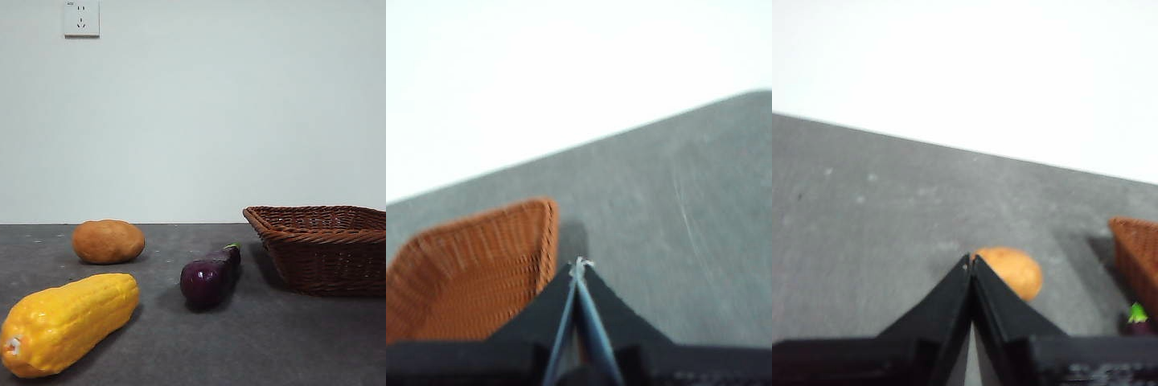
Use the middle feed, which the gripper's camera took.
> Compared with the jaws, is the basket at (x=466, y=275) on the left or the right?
left
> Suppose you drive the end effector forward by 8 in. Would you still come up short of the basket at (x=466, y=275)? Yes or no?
yes
